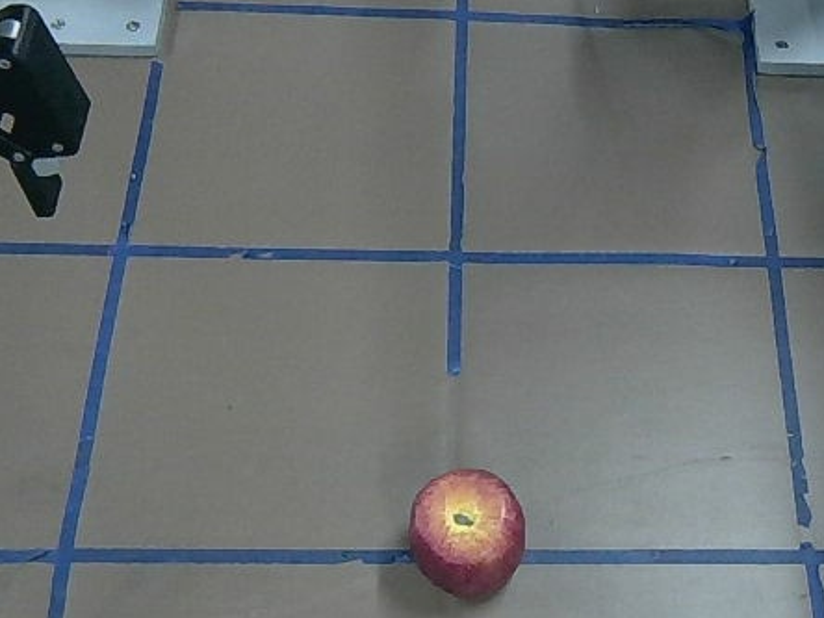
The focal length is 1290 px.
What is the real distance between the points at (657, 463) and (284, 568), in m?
0.261
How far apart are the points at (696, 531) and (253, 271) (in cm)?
37.6
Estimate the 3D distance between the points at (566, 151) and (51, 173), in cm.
53.7
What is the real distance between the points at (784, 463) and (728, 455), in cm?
3.9
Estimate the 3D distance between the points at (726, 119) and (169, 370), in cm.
47.8
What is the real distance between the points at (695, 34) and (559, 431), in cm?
39.5
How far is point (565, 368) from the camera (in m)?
0.932
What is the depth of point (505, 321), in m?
0.946
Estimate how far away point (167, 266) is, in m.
0.953
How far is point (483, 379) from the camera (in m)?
0.920
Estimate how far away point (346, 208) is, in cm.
98.8
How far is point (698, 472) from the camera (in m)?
0.892
